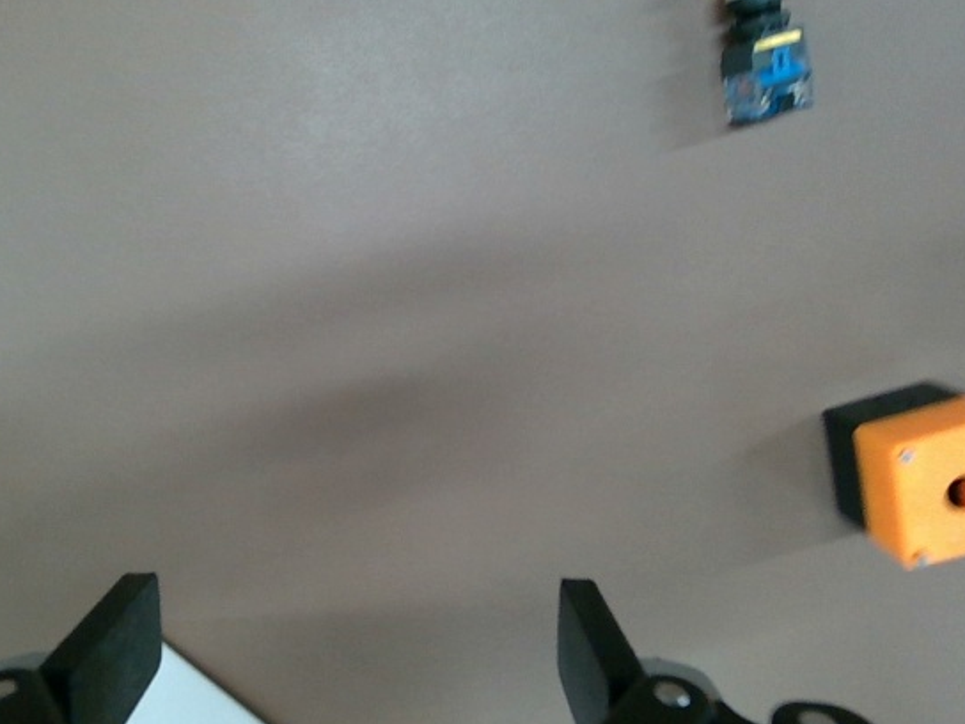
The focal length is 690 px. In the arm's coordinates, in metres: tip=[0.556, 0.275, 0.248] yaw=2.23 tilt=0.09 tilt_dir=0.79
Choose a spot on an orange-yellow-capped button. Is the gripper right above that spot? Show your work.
Orange-yellow-capped button: pixel (761, 32)
Going straight down, the gripper lands at: (383, 360)
Gap right in the picture ≈ 0.197 m
Gap up in the picture ≈ 0.175 m
Picture right, in the arm's axes = (cos(yaw), sin(yaw)) = (cos(2.23), sin(2.23)) = (-0.612, 0.790)
Picture up, in the arm's axes = (-sin(yaw), cos(yaw)) = (-0.790, -0.612)
Move = gap right × picture right + gap up × picture up = 0.197 × (-0.612, 0.790) + 0.175 × (-0.790, -0.612) = (-0.259, 0.049) m
Target = tip + move = (0.556, 0.275) + (-0.259, 0.049) = (0.297, 0.324) m
Length of the move = √((-0.259)² + 0.049²) = 0.264 m
Lined up (within 0.02 m)? 0.264 ≥ 0.02, so no
